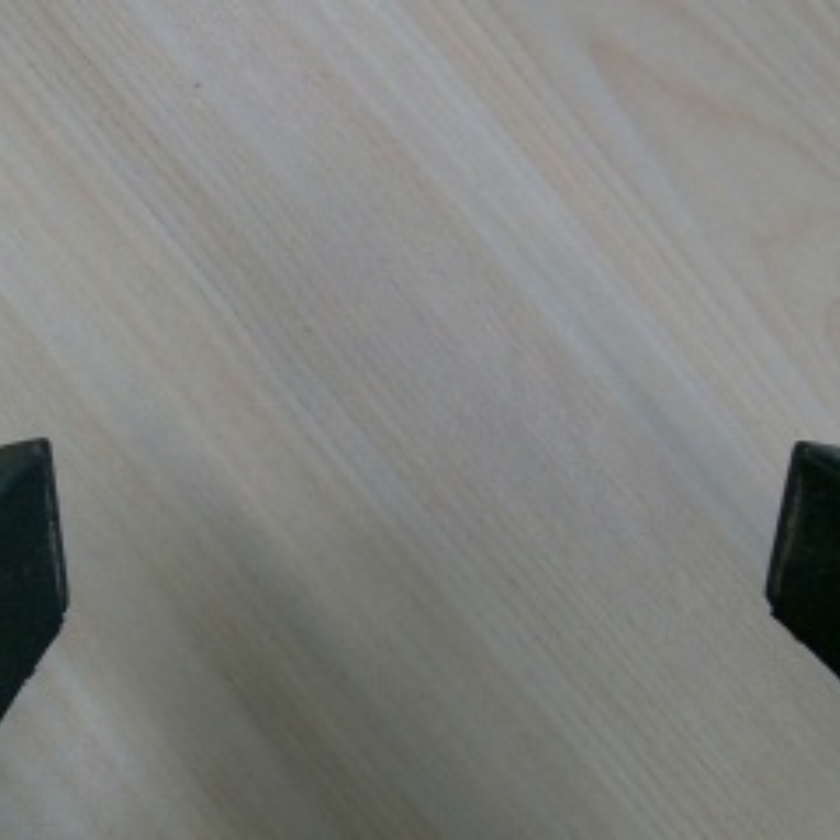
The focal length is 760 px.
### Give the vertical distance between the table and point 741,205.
0.0 centimeters

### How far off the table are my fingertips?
3.2 centimeters

